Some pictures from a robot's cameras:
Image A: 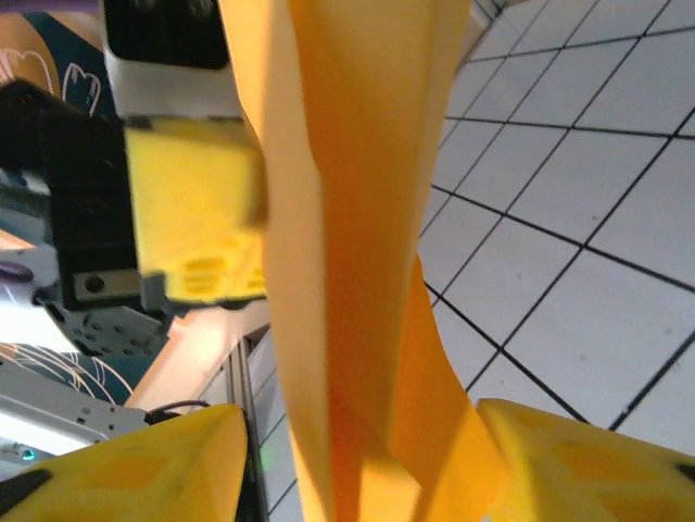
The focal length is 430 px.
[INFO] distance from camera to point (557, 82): 0.45 meters
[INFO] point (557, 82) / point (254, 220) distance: 0.47 meters
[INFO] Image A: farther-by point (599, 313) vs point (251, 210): 0.20 meters
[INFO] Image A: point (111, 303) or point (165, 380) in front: point (111, 303)
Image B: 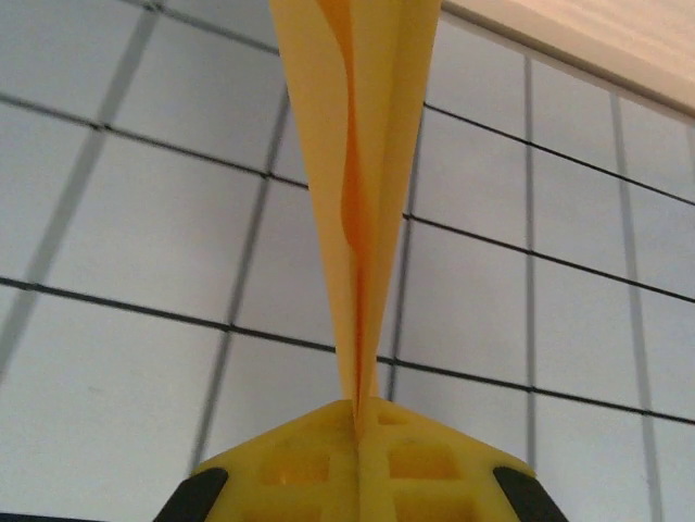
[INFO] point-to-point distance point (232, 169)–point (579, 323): 0.27 meters
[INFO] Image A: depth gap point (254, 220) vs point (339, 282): 0.02 meters
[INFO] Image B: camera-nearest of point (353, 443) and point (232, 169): point (353, 443)
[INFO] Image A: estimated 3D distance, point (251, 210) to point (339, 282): 0.03 meters
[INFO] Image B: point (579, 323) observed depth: 0.31 meters
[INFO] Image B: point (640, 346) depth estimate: 0.33 meters
